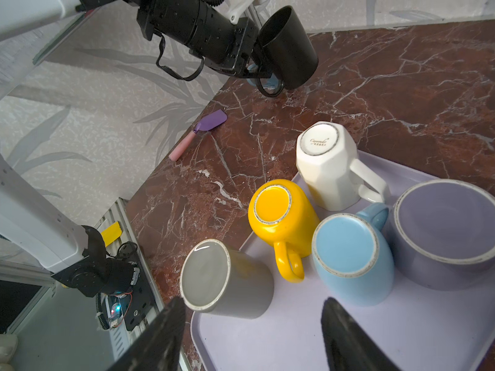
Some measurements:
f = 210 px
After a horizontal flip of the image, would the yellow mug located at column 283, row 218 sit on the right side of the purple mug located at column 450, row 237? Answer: Yes
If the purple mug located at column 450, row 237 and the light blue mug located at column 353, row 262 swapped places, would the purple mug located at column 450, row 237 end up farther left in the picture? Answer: Yes
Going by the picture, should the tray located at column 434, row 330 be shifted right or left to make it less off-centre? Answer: Left
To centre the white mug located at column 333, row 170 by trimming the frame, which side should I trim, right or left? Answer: Left
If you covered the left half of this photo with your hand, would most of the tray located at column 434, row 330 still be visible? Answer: Yes
